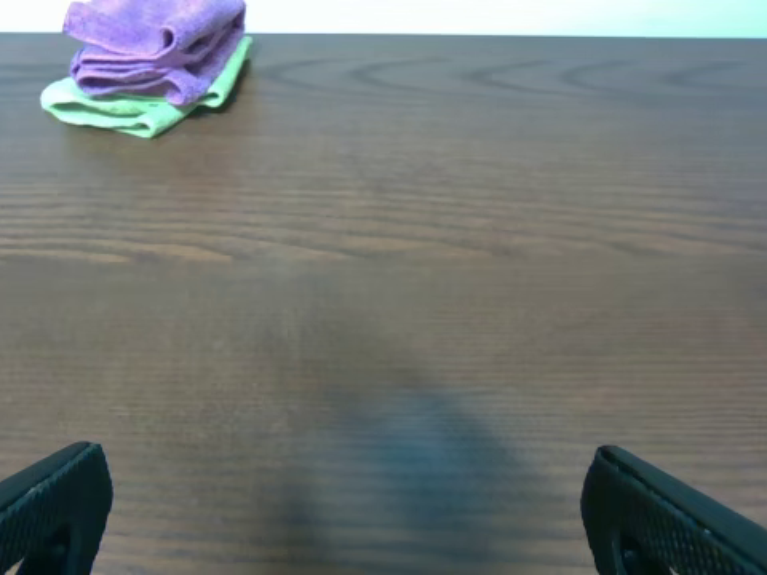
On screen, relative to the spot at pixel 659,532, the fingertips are higher.
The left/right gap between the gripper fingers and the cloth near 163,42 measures 134 mm left.
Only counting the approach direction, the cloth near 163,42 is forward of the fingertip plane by 357 mm.
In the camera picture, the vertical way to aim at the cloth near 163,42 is up.
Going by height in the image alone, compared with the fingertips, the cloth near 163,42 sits higher.
